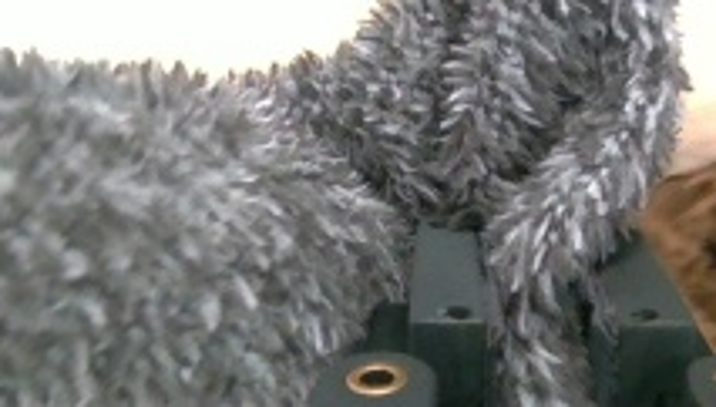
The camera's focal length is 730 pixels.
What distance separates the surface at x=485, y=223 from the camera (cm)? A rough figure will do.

11 centimeters.

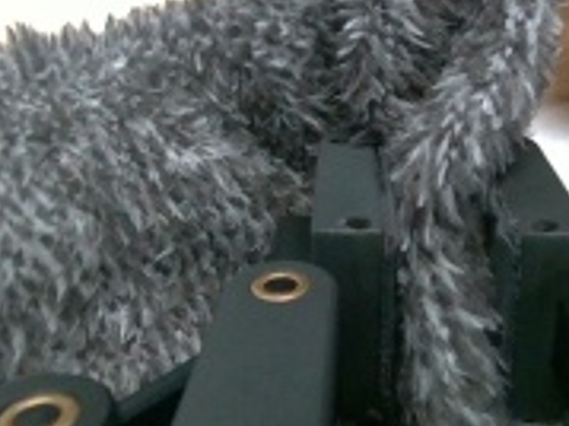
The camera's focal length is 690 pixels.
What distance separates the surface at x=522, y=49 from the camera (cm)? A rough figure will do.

9 centimeters.

